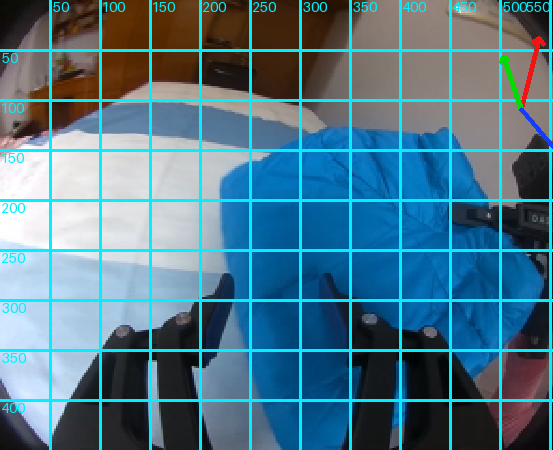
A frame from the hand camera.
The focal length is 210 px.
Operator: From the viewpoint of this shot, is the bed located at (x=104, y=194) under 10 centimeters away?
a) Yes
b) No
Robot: b
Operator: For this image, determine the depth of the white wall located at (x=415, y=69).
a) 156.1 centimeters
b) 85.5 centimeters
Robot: b
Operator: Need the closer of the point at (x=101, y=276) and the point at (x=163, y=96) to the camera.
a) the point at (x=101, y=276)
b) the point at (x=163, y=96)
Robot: a
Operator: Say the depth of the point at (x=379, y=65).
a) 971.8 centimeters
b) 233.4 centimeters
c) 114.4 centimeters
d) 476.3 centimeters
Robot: c
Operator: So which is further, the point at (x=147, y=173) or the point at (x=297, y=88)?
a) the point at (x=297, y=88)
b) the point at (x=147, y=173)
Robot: a
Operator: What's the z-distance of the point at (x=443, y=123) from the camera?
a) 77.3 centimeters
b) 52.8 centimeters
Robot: a
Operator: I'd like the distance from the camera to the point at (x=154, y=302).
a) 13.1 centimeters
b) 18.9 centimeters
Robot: b
